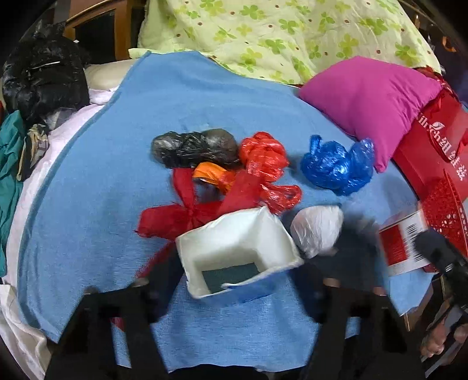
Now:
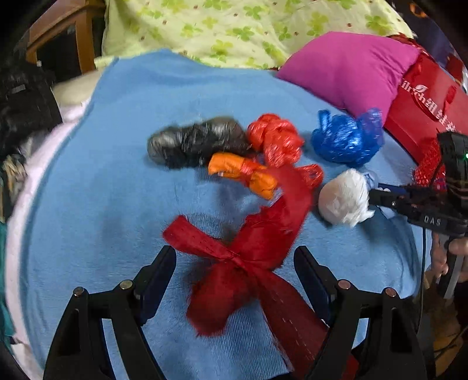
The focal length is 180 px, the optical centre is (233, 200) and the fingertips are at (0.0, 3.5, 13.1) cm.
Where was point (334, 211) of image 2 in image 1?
[300, 238]
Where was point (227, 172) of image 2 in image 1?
[209, 178]
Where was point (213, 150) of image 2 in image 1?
[202, 158]
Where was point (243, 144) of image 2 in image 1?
[231, 157]
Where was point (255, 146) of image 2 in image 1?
[242, 160]
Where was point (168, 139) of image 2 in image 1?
[166, 142]
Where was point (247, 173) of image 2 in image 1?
[224, 183]
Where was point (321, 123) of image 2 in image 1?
[311, 148]
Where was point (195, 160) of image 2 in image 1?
[187, 164]
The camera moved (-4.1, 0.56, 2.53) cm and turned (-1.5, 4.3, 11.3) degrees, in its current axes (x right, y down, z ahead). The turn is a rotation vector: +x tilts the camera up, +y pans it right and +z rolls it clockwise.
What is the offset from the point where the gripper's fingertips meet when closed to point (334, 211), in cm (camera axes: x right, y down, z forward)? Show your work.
In image 1: (300, 238)
Lens distortion: too large to triangulate
Depth by eye ~ 15.2 cm
Right of the camera ~ 9.6 cm
Down from the camera ~ 1.0 cm
Offset = (right, down, depth) - fingertips = (9.6, 1.0, 15.2) - (0.0, 3.5, 13.1) = (9.6, -2.5, 2.1) cm
If I closed now, would that point be between the fingertips? no
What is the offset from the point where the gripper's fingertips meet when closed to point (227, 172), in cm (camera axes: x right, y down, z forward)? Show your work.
In image 1: (209, 178)
Lens distortion: small
With the camera's turn undone = (209, 178) rotated by (1.5, -4.3, -11.3) degrees = (191, 179)
Shift in x = 191 - 227 = -36 px
Pixels from centre = 191 - 233 = -42 px
Depth = (focal length * move right - pixels from centre * move ahead) / shift = (180 * (-4.1) - (-42) * 2.53) / (-36) = (-738 - (-106.26)) / (-36) = -631.74 / (-36) = 17.5 cm
Right of the camera ~ -0.6 cm
Down from the camera ~ -2.9 cm
Offset = (right, down, depth) - fingertips = (-0.6, -2.9, 17.5) - (0.0, 3.5, 13.1) = (-0.6, -6.4, 4.4) cm
If I closed now, would that point be between the fingertips? no
